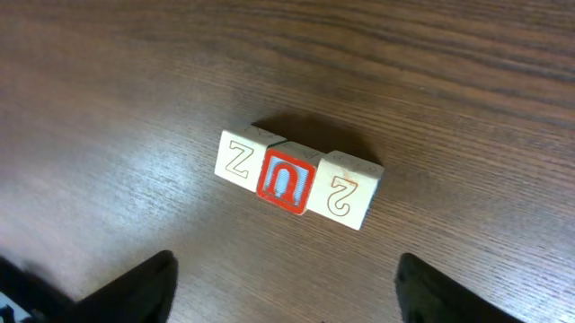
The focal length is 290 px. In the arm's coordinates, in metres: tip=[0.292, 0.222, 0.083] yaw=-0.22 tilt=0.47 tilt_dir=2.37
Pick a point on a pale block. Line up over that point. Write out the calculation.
Pale block: pixel (348, 176)
Going straight down, the gripper lands at: (332, 207)
Error right in the picture ~ 0.006 m
Error up in the picture ~ 0.018 m
Picture right, in the arm's axes = (cos(yaw), sin(yaw)) = (cos(-0.22), sin(-0.22)) = (0.976, -0.218)
Picture up, in the arm's axes = (-sin(yaw), cos(yaw)) = (0.218, 0.976)
Move = error right * picture right + error up * picture up = 0.006 * (0.976, -0.218) + 0.018 * (0.218, 0.976) = (0.010, 0.016) m
New position = tip + move = (0.292, 0.222) + (0.010, 0.016) = (0.302, 0.238) m
Distance to move = sqrt(0.010**2 + 0.016**2) = 0.019 m
Lined up already (within 0.02 m)? 0.019 < 0.02, so yes
